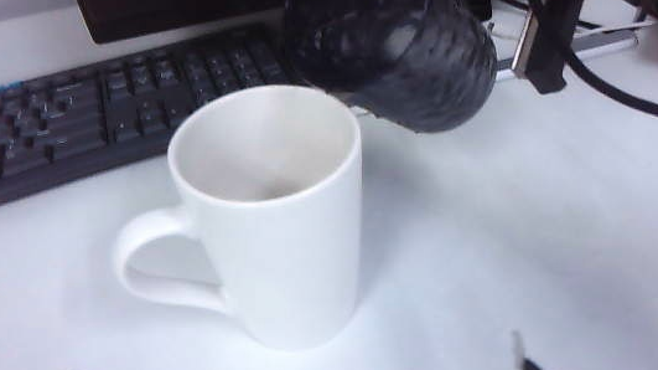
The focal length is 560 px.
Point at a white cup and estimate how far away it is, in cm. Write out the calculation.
Location: (265, 159)
Endpoints: (220, 311), (305, 88)
Size in pixels = sqrt((305 - 220)**2 + (311 - 88)**2) = 239 px
True size ~ 12.4 cm
Distance = focal length * true size / size in pixels = 560 * 12.4 / 239 = 29.1 cm
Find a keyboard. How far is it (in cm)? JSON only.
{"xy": [29, 137], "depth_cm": 42.1}
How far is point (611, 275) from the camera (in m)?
0.333
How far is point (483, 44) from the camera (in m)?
0.282
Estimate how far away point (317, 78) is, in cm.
25.4
